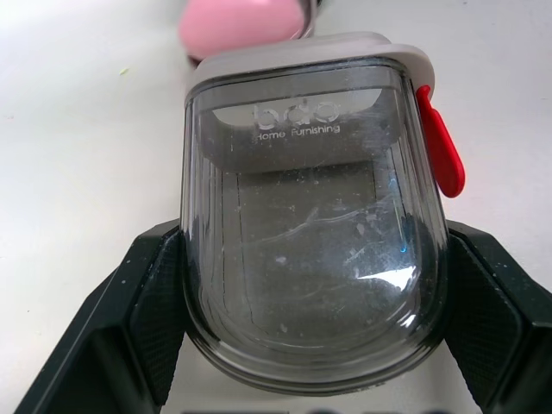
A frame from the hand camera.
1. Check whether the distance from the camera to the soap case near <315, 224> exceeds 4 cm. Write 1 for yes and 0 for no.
1
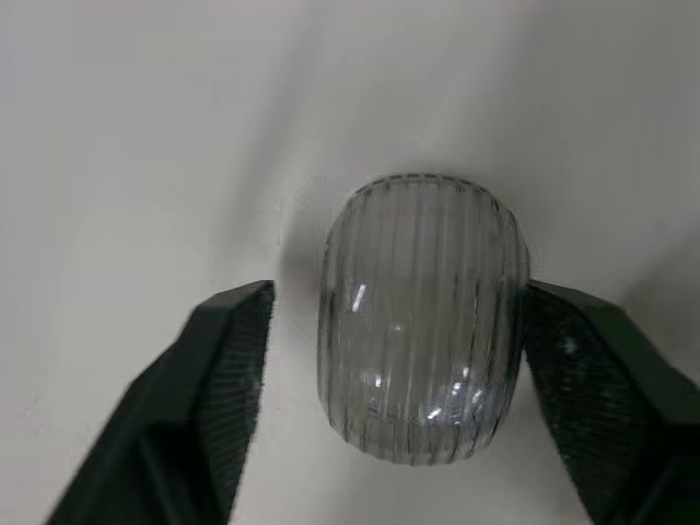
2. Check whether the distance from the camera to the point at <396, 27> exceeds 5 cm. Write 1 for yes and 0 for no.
1
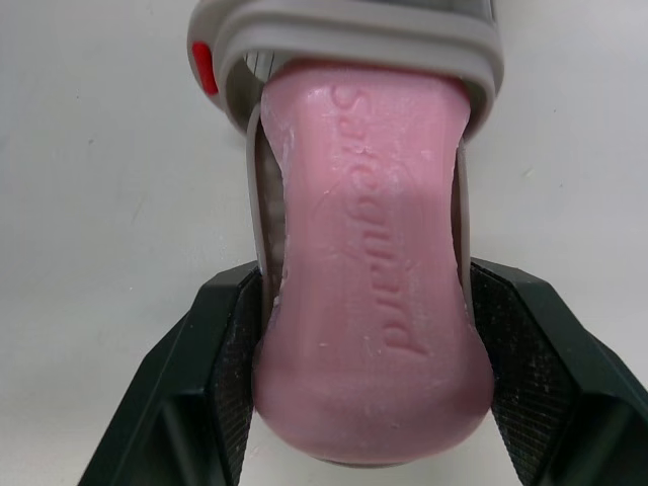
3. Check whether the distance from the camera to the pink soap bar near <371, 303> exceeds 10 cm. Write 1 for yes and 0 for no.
0
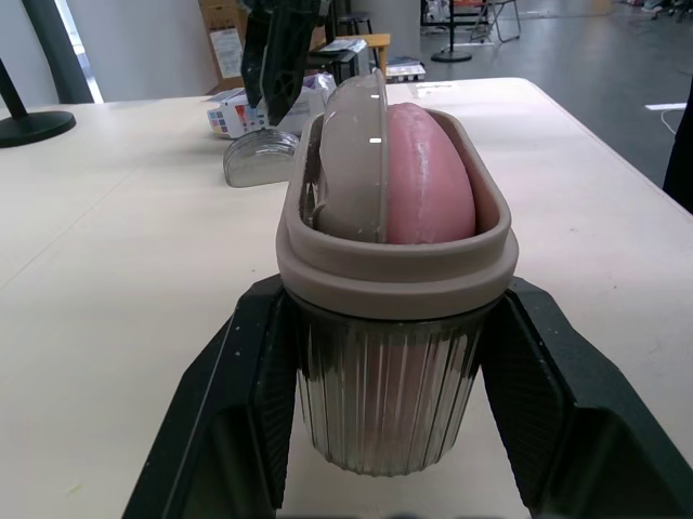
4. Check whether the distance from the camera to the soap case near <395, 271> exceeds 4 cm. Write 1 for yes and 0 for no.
1
